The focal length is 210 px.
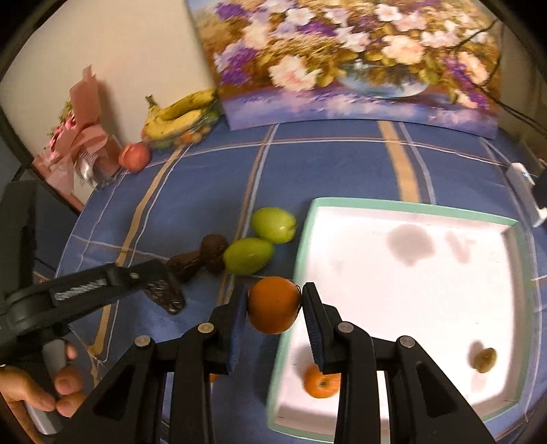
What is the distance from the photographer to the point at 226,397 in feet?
0.53

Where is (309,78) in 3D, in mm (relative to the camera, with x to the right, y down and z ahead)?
(63, -264, 280)

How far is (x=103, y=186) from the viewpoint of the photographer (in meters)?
0.48

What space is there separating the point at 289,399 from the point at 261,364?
0.04m

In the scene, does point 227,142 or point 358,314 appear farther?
point 227,142

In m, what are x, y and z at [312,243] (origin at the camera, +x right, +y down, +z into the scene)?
(0.042, 0.010, 0.217)

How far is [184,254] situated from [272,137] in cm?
24.1

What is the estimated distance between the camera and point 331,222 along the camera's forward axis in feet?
0.74

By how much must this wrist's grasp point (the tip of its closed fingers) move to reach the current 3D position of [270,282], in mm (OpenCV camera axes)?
(-2, -9, -12)

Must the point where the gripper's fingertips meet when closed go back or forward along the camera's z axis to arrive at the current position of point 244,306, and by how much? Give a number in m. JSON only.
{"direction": "back", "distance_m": 0.023}

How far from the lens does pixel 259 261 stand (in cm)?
20.6

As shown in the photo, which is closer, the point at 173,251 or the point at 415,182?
the point at 415,182

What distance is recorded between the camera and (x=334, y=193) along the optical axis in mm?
241

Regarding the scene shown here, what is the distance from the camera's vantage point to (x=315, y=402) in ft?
0.46

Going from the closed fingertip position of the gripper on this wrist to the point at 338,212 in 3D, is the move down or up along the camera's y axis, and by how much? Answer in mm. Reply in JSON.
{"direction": "up", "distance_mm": 61}

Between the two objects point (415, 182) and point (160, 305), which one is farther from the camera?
point (415, 182)

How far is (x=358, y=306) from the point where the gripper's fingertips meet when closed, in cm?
9.7

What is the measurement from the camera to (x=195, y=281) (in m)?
0.24

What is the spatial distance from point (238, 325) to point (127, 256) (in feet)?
1.03

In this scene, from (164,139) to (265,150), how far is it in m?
0.26

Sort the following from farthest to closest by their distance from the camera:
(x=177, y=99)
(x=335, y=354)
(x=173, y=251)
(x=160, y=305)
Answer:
1. (x=177, y=99)
2. (x=173, y=251)
3. (x=160, y=305)
4. (x=335, y=354)

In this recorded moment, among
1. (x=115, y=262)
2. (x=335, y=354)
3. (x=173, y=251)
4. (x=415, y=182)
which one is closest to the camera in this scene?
(x=335, y=354)

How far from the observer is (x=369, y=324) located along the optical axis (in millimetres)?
165

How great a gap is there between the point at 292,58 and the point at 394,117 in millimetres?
205

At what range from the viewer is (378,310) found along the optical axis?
16.8cm

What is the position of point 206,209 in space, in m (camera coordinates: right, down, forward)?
(-0.095, -0.036, 0.289)

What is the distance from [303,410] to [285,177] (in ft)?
0.90
